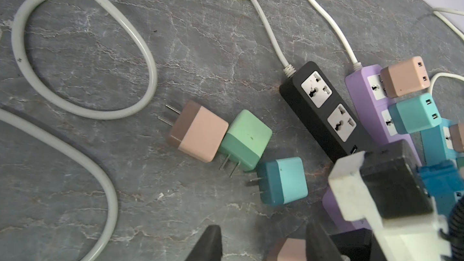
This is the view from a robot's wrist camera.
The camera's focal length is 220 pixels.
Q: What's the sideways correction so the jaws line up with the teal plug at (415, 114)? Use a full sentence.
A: To line the gripper up with the teal plug at (415, 114), it needs to move 8.0 in to the right.
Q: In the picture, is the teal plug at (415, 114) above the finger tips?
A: Yes.
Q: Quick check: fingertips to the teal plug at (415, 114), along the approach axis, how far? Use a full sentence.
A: Projected onto the approach axis, the distance from the fingertips to the teal plug at (415, 114) comes to 7.3 in.
